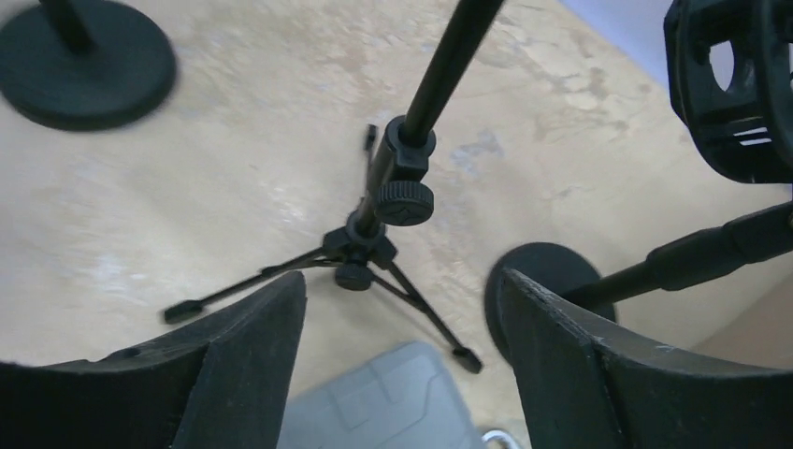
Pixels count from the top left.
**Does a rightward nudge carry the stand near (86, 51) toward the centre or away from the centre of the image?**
toward the centre

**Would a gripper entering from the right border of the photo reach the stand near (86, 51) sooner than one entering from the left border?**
no

